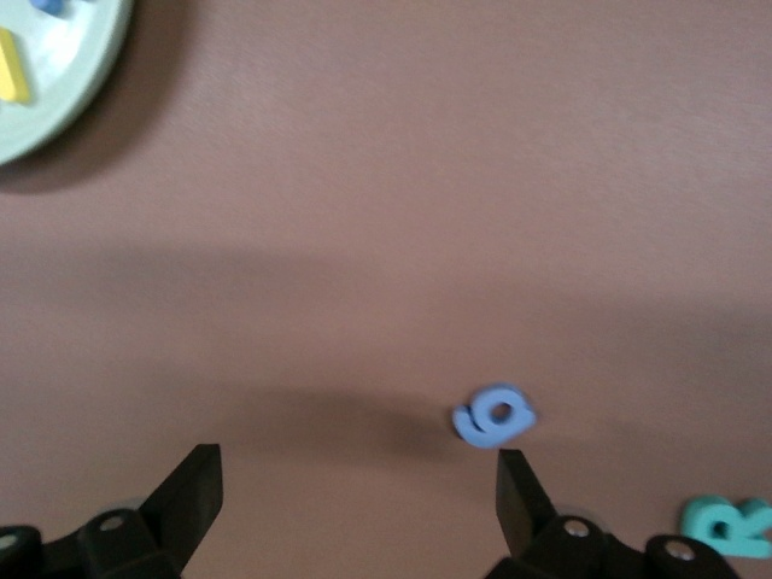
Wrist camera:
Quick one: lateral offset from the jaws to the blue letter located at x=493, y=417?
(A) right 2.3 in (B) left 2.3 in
A
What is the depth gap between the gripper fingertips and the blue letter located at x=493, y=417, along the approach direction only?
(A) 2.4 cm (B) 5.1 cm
B
